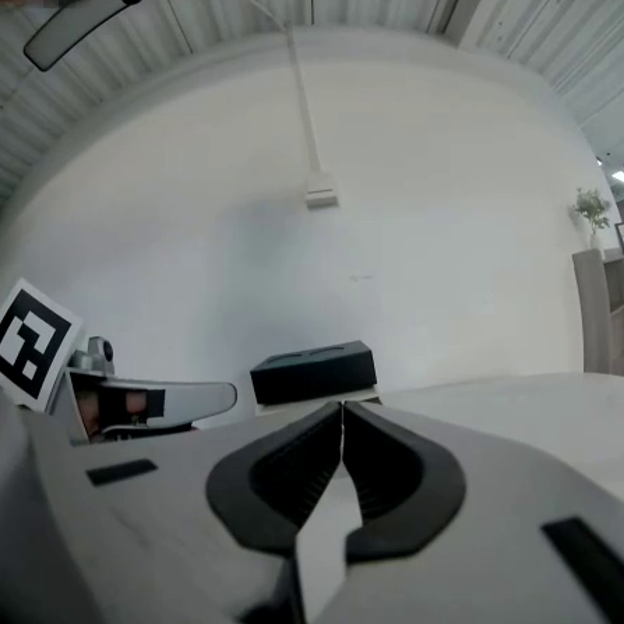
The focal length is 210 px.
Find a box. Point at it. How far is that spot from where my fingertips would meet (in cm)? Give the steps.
Where the fingertips would meet: pixel (326, 393), depth: about 10.7 cm
Box: pixel (313, 372), depth: about 38.6 cm
Ahead = object depth - fingertip depth = 38.6 - 10.7 = 27.9 cm
Right of the fingertips: about -4.2 cm
Down from the fingertips: about 9.5 cm
Straight-line distance = sqrt(ahead^2 + right^2 + down^2) = sqrt(27.9^2 + (-4.2)^2 + 9.5^2) = 29.8 cm
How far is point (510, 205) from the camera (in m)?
0.598
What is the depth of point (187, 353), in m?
0.514
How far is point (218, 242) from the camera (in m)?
0.543
